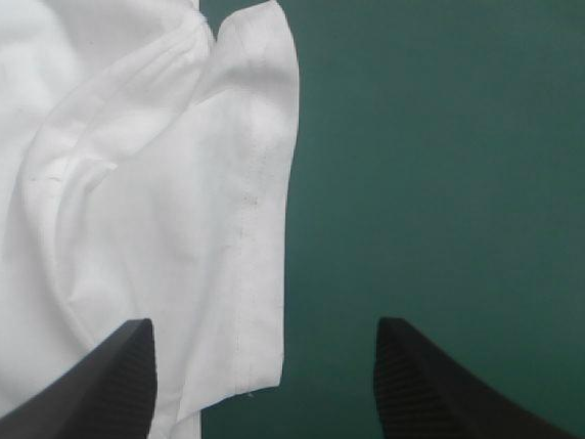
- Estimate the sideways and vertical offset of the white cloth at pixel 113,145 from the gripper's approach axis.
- It's 6.6 cm to the left and 2.5 cm up in the gripper's frame.
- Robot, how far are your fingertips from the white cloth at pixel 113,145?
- 14.0 cm away.
